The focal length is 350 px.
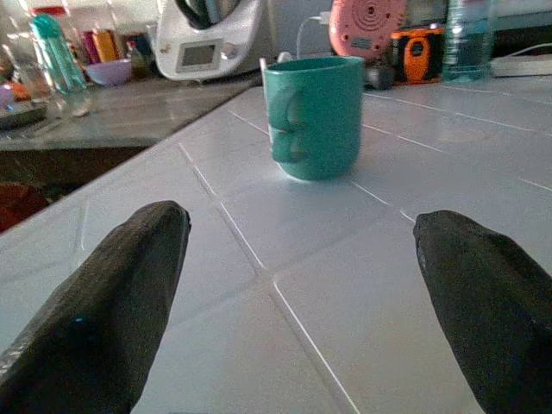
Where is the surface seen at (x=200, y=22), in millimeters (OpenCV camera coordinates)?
(-184, -444, 859)

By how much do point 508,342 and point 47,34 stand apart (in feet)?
3.99

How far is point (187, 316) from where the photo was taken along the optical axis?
181mm

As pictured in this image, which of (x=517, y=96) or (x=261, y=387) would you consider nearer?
(x=261, y=387)

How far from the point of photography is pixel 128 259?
69mm

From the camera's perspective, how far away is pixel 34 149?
0.60m

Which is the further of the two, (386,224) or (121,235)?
(386,224)

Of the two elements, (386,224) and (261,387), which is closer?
(261,387)

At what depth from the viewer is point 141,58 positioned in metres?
1.12

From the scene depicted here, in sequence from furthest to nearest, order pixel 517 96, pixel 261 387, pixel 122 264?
1. pixel 517 96
2. pixel 261 387
3. pixel 122 264

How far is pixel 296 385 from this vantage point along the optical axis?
13.9 cm

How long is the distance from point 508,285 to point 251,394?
4.28 inches

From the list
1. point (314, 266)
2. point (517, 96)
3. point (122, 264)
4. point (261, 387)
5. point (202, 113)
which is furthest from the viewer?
point (202, 113)

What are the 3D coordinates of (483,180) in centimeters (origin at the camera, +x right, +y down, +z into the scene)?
(16.3, -1.7, 27.2)

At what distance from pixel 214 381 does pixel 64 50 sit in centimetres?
114.0

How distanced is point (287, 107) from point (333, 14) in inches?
18.21

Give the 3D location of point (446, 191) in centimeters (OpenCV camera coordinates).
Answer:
(12.9, -0.8, 26.2)

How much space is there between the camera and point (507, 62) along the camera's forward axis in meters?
0.56

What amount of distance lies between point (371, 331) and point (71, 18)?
1.44m

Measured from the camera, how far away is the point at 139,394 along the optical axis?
0.235 feet

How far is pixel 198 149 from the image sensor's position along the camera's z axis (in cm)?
42.1

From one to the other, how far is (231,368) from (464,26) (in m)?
0.61

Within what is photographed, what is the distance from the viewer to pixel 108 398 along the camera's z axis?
0.06 metres
